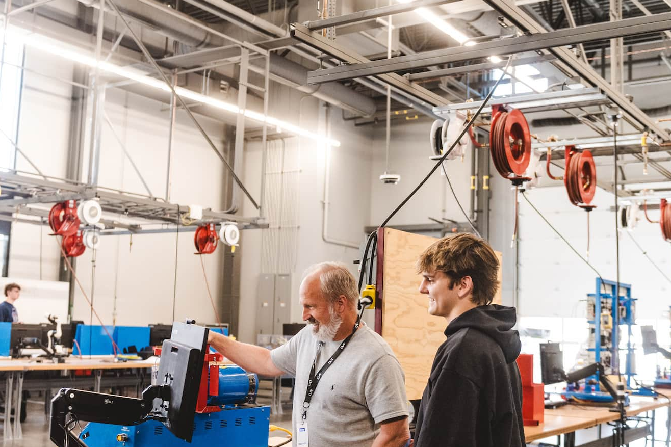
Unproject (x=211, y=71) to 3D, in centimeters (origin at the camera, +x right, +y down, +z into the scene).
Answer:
(-242, -297, 1460)

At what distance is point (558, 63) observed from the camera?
4.61 metres

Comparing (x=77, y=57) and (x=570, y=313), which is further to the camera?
(x=570, y=313)

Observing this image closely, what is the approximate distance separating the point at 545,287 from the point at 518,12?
479 inches

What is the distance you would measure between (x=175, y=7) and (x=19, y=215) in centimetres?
438

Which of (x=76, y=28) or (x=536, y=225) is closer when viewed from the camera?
(x=76, y=28)

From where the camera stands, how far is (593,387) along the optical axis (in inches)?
255

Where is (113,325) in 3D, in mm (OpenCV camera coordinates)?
(-4082, 1874, 13709)

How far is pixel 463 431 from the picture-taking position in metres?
1.88

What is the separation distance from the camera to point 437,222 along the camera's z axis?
15939mm

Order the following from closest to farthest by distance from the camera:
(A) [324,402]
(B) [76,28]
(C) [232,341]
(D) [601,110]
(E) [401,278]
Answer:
1. (A) [324,402]
2. (C) [232,341]
3. (E) [401,278]
4. (D) [601,110]
5. (B) [76,28]

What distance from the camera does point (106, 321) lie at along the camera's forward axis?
45.0 feet

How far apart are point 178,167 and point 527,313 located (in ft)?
25.3

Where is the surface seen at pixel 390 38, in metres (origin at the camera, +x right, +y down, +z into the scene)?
(0.36, -1.22, 4.98)

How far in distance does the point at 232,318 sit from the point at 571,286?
274 inches

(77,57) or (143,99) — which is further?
(143,99)

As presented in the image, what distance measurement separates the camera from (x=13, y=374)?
843 cm

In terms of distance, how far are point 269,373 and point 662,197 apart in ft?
23.3

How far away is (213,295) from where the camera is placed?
1609 cm

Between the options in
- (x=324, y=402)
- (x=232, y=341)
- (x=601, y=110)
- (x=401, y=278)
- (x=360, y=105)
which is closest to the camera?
(x=324, y=402)

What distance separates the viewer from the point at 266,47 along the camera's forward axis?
10.4 meters

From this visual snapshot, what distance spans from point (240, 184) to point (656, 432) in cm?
683

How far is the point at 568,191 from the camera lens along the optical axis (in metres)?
6.10
